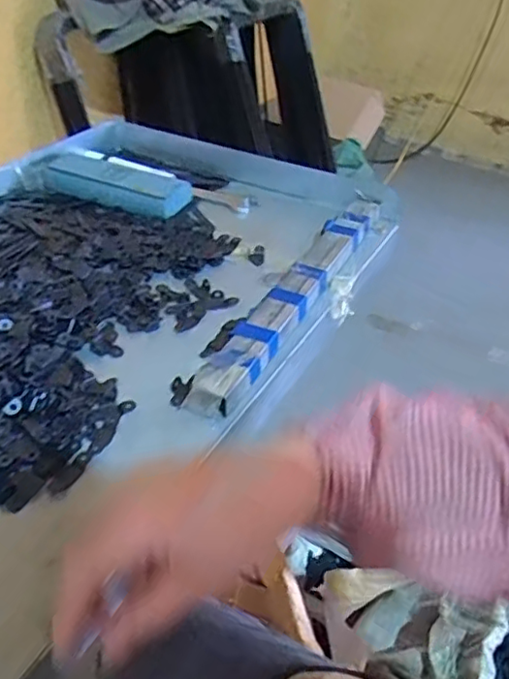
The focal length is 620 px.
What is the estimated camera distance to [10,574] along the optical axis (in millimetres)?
353

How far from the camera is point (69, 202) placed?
27.01 inches

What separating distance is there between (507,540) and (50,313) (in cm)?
36.8

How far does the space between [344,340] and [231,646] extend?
1413 millimetres

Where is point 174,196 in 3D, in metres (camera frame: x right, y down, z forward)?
(-0.088, -0.157, 0.671)

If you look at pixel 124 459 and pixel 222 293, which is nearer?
pixel 124 459

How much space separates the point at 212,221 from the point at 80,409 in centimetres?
29.9

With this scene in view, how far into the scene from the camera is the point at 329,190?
676 mm

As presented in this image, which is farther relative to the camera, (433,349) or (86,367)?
(433,349)

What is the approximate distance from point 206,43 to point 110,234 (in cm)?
104.2

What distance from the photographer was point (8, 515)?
0.38 metres

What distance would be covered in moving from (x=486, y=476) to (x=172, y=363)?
25.0cm

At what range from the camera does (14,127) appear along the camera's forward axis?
4.810ft

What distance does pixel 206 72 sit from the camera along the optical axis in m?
1.53

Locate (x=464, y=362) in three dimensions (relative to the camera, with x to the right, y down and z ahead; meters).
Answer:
(0.621, 0.068, 1.803)

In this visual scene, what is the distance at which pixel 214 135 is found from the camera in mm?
1679

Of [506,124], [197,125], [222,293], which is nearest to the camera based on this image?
[222,293]

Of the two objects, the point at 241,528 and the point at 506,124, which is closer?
the point at 241,528

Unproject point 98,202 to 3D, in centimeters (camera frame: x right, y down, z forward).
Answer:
(-17.3, -15.2, 68.6)

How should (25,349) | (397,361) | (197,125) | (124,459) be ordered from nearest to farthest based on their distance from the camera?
1. (124,459)
2. (25,349)
3. (197,125)
4. (397,361)

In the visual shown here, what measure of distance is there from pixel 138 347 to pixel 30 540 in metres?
0.17

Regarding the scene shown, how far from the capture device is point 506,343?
176.9 cm

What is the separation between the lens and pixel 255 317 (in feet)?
1.63
